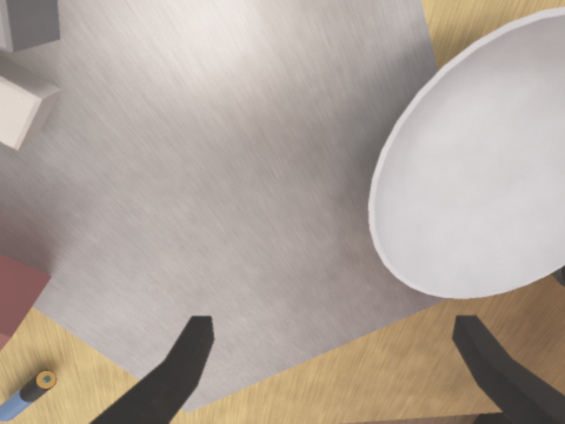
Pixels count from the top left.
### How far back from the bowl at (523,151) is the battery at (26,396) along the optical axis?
The depth offset of the battery at (26,396) relative to the bowl at (523,151) is 2.3 in.

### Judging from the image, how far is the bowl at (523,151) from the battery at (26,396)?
The distance separating the bowl at (523,151) and the battery at (26,396) is roughly 14.8 in.

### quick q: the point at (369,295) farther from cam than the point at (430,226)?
yes

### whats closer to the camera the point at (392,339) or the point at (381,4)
Between the point at (392,339) and the point at (381,4), the one that comes first in depth is the point at (381,4).

